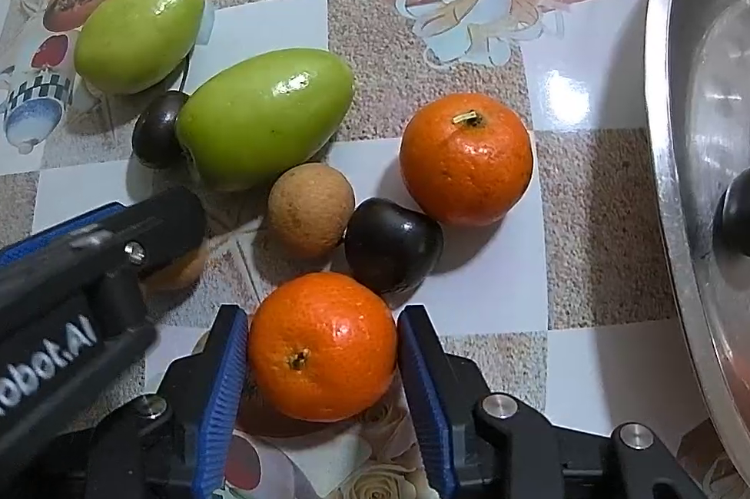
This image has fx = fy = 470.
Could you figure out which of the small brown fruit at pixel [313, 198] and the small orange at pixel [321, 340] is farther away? The small brown fruit
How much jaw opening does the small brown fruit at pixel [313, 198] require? Approx. 23 millimetres
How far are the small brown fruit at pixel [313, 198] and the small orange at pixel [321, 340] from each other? Approx. 39 millimetres
